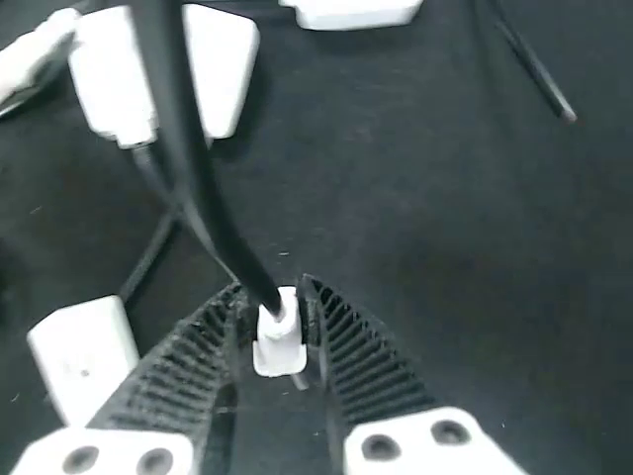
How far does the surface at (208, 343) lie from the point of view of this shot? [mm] Approx. 101 mm.
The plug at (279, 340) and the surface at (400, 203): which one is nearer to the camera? The plug at (279, 340).
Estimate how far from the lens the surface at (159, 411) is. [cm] Approx. 8.3 cm.
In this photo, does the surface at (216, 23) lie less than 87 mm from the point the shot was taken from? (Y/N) N.
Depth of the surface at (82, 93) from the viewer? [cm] Approx. 18.9 cm.
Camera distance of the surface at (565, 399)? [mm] Approx. 208 mm.
